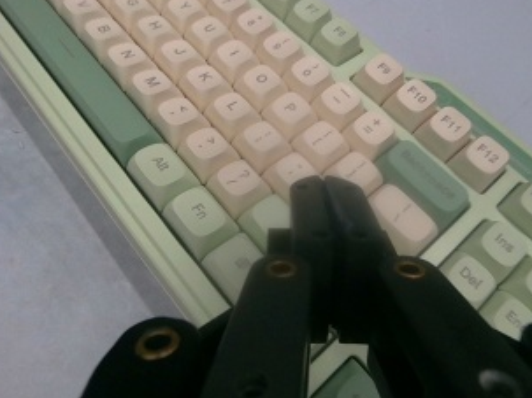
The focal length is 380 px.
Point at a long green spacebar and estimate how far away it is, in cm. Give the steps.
Pixel: (127, 132)
Edge pixels: (57, 78), (89, 53)
Size in pixels = √((89 − 57)² + (78 − 53)²) = 41 px
Real size ≈ 1.6 cm
Depth = focal length × real size ÷ size in pixels = 380 × 1.6 ÷ 41 = 14.8 cm
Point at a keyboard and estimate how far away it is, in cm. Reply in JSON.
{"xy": [213, 93], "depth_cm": 15.6}
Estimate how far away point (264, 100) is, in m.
0.159
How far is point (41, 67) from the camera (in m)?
0.158
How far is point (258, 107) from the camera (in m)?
0.159
